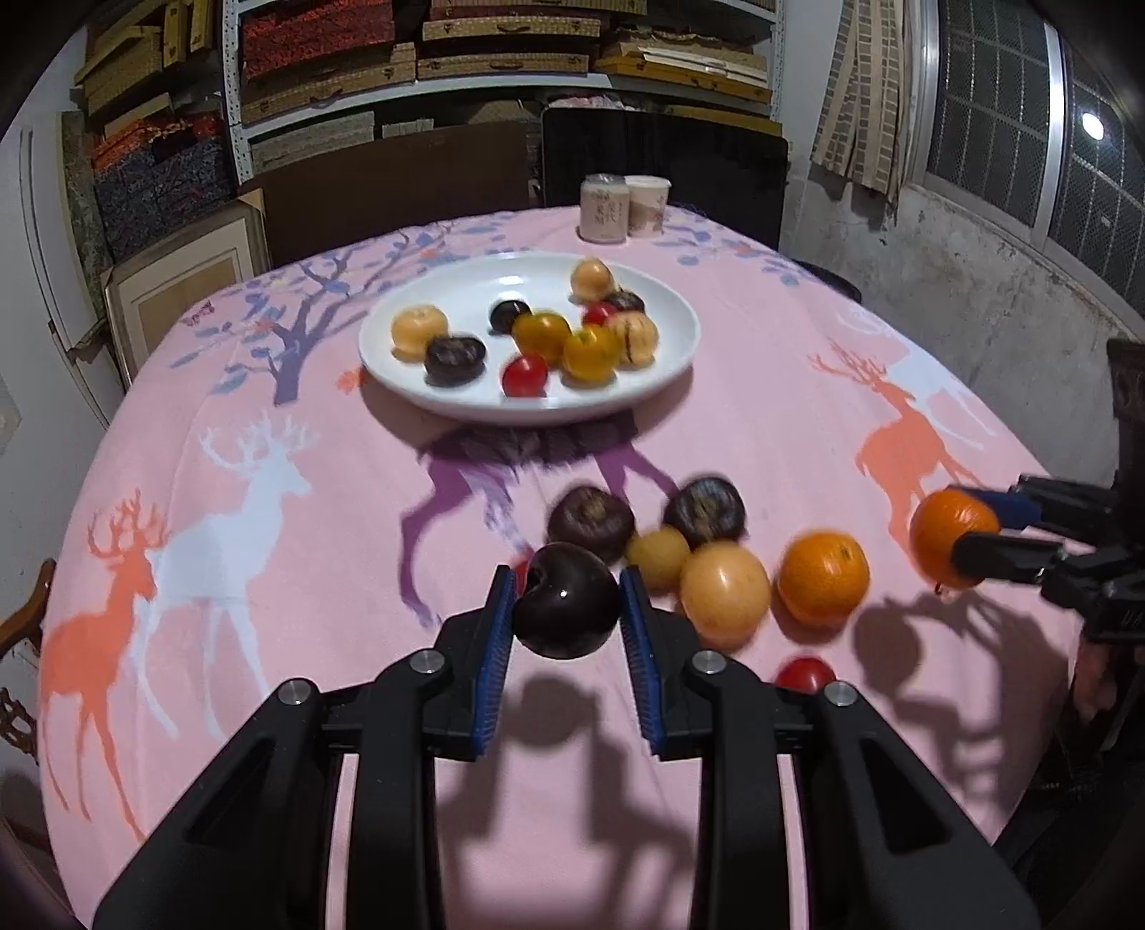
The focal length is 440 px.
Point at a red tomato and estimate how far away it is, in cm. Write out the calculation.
Pixel: (522, 379)
Edges: (502, 375), (547, 375)
Size in the image = 547 − 502 = 45 px
Physical size ≈ 2.8 cm
Distance from the camera = focal length × physical size / size in the image = 440 × 2.8 / 45 = 27.4 cm
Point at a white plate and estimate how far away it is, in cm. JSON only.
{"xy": [466, 288], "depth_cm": 38.3}
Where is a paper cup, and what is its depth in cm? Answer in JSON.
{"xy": [650, 192], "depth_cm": 50.2}
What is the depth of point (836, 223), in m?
1.259
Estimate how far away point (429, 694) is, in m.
0.071
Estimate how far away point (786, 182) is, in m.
1.373
